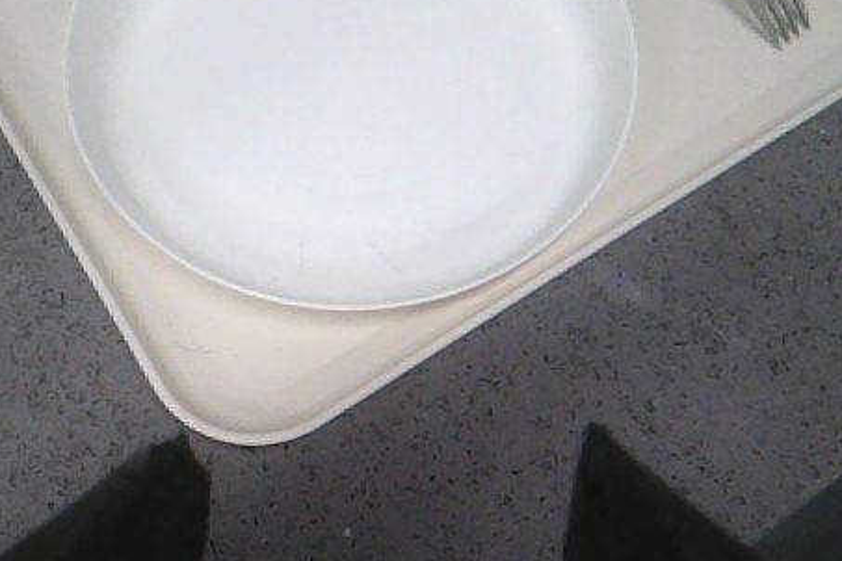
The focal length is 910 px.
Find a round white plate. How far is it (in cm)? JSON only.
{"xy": [352, 103], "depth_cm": 31.1}
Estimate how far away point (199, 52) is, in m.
0.317
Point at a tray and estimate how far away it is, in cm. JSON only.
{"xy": [251, 372], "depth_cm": 27.5}
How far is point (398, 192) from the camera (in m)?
0.298
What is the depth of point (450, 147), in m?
0.305
